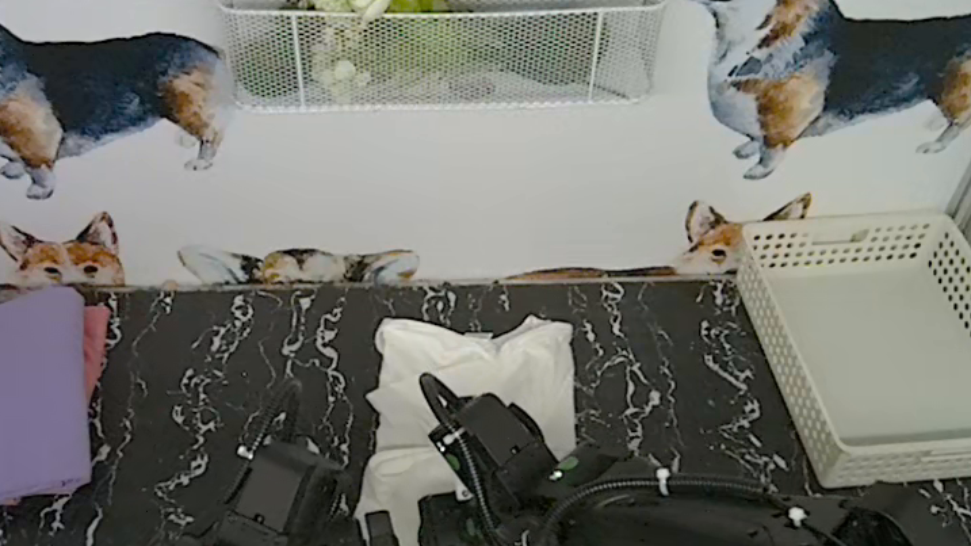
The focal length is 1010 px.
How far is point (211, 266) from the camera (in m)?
1.262
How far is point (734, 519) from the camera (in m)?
0.601
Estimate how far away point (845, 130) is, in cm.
112.4
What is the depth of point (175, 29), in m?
1.015
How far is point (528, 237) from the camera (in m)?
1.240
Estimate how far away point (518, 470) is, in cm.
75.9
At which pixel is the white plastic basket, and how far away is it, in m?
(903, 359), 1.124 m
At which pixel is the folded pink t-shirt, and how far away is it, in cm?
(95, 319), 118.6 cm
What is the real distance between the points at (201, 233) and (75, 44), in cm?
26.9
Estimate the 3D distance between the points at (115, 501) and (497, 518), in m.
0.481
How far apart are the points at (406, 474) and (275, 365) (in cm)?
24.6
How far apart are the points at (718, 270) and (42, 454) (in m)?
0.832
